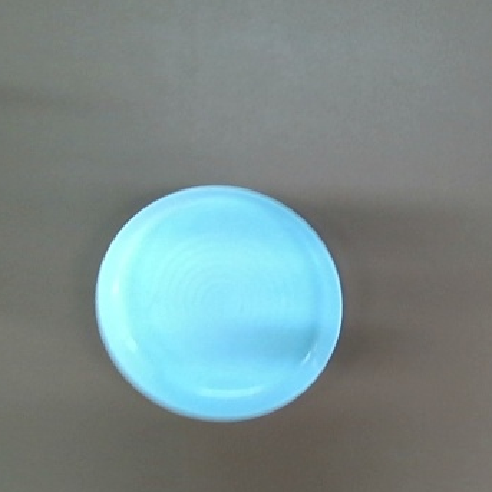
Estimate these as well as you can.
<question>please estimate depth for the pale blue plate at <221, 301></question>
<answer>Approximately 43.6 centimeters.</answer>
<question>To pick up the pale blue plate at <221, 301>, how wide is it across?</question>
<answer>I'd say 18.8 centimeters.</answer>
